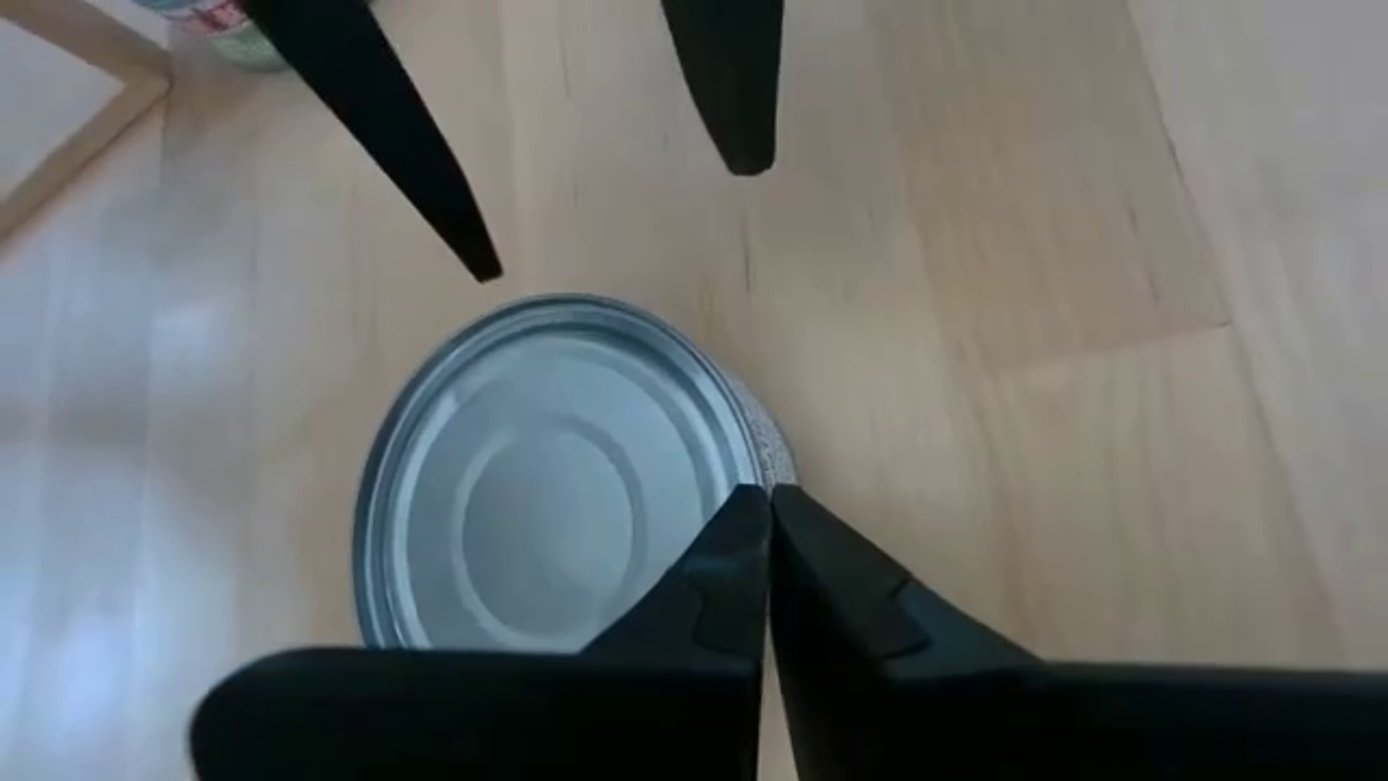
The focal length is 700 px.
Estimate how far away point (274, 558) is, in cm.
18.3
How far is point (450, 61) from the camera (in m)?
0.193
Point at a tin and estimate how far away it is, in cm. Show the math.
Location: (571, 441)
Endpoints: (360, 617), (697, 350)
Size in the image = √((697 − 360)² + (617 − 350)²) = 430 px
Physical size ≈ 7.9 cm
Distance = focal length × physical size ÷ size in the image = 700 × 7.9 ÷ 430 = 12.9 cm
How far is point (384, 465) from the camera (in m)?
0.133
